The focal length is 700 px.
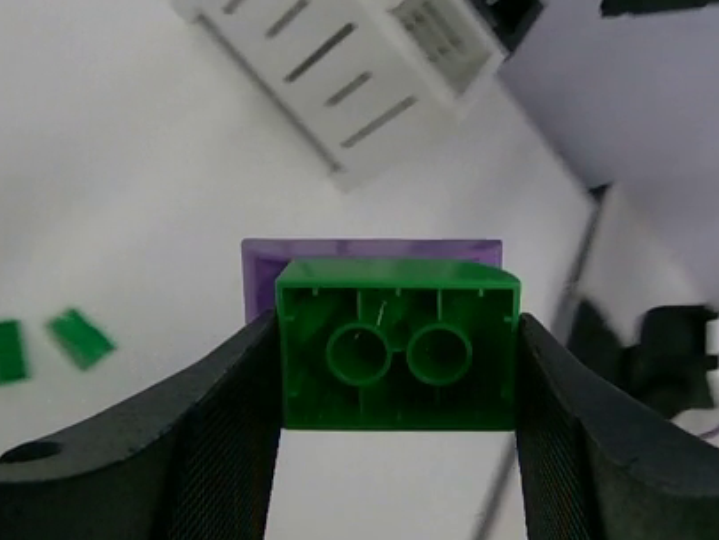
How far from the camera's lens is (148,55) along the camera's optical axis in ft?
1.57

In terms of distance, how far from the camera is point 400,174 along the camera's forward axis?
60.5cm

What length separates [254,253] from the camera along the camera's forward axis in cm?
16.4

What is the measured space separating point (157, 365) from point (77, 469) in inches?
14.46

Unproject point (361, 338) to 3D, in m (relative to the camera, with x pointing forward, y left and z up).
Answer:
(0.142, -0.001, -0.014)

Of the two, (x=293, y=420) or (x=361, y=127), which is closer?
(x=293, y=420)

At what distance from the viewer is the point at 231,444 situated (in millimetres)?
108

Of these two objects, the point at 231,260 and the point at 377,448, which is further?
the point at 377,448

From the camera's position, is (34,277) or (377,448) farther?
(377,448)

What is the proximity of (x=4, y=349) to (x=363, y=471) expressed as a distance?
0.790 feet

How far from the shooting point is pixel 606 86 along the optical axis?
2.437 feet

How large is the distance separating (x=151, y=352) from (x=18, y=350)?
0.07 meters

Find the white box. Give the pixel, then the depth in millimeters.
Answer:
(341,31), 453 millimeters

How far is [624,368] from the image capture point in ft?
2.08

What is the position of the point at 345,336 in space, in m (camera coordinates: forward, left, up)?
(0.140, 0.003, -0.013)

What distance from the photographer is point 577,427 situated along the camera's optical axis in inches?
3.30

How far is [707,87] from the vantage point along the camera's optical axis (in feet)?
2.28

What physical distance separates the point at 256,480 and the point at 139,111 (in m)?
0.39
